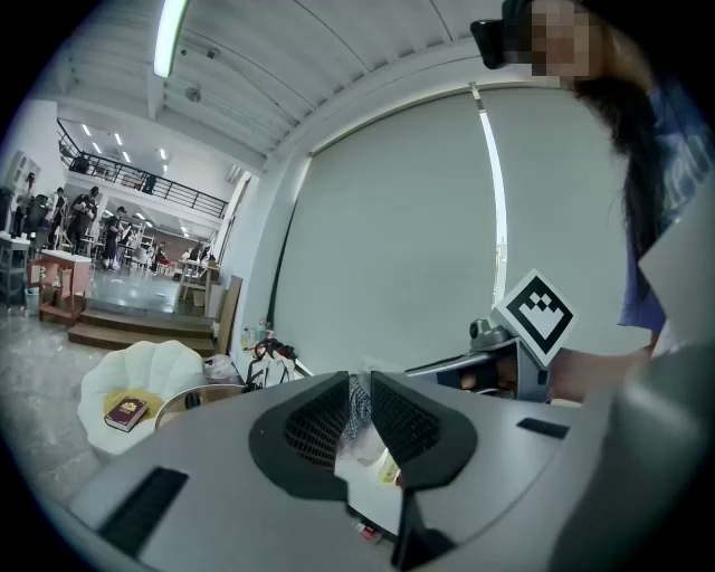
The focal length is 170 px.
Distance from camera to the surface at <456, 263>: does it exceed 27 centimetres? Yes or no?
yes
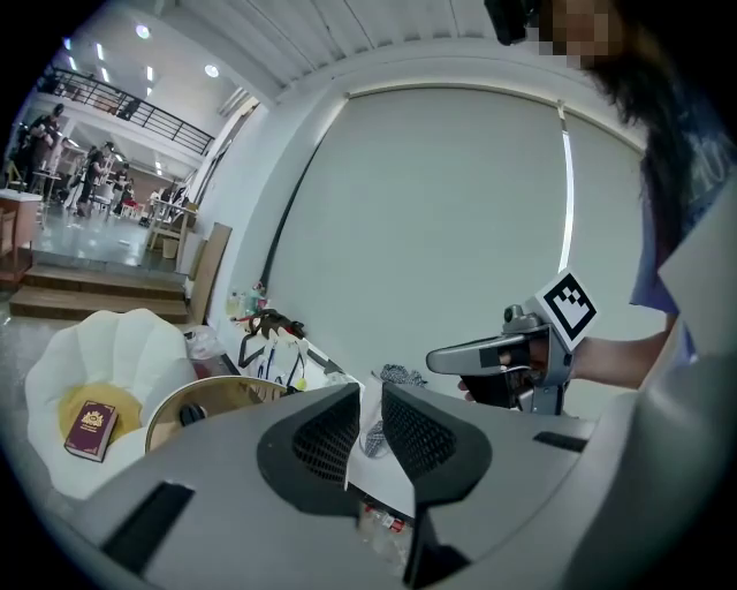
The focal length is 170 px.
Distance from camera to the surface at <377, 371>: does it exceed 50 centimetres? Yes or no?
yes
